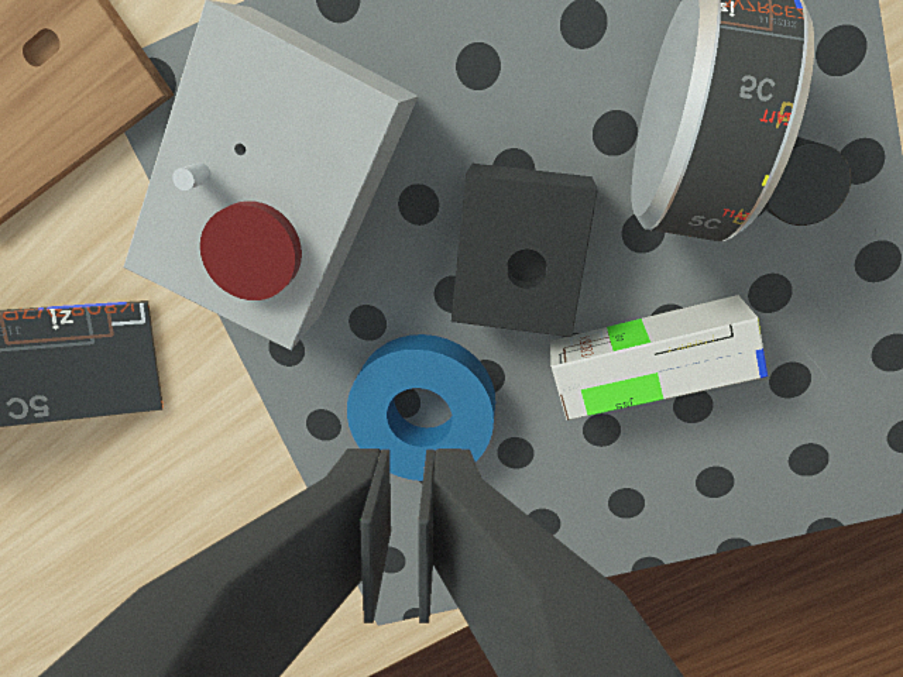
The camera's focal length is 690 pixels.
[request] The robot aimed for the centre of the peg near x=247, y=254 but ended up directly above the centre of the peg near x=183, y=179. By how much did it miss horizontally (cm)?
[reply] 4
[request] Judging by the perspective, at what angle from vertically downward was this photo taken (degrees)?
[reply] 23
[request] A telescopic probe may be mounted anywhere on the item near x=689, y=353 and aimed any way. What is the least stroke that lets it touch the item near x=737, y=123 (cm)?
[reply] 4
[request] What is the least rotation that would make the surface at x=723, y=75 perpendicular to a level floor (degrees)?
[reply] 71
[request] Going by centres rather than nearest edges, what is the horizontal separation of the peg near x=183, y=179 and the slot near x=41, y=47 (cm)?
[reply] 9
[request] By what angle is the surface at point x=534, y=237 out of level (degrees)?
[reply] 0
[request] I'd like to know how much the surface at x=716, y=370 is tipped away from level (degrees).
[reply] 0
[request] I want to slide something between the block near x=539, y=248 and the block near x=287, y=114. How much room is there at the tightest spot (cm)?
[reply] 3
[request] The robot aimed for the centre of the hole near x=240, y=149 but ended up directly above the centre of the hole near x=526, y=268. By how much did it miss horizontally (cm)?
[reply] 12
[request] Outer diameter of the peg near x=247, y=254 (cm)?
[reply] 4
